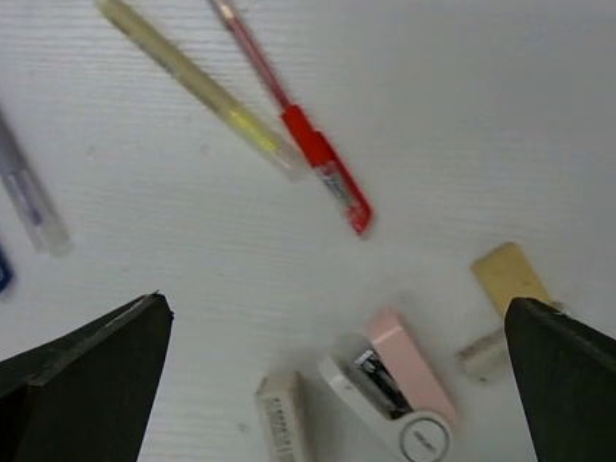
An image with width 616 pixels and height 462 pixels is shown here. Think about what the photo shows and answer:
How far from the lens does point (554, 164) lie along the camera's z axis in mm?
255

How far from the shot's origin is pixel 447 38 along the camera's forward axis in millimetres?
257

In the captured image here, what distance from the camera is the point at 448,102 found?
25.8 cm

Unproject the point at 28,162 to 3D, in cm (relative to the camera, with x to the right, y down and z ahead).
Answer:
(-13.1, -3.2, 27.2)

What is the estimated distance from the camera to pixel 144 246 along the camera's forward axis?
269 mm

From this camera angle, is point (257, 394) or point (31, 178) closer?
point (257, 394)

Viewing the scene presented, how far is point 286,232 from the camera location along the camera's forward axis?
0.265 meters

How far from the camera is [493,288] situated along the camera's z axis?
0.818 ft

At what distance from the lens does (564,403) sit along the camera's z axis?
109mm

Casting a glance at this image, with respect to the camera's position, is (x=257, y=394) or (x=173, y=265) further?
(x=173, y=265)

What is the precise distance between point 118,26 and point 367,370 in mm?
190

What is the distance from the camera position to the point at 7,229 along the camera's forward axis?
273mm

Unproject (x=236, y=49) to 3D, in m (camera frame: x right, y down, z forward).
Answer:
(-0.032, -0.083, 0.263)

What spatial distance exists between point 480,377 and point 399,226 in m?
0.075

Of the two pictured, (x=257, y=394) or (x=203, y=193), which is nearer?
(x=257, y=394)

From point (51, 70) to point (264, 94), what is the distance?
0.101m

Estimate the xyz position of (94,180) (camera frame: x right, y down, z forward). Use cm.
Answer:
(-9.9, -2.4, 27.0)

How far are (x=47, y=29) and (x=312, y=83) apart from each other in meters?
0.126

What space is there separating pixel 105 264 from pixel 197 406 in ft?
0.260

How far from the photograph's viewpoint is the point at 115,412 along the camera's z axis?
117 mm

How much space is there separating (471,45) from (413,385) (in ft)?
0.505
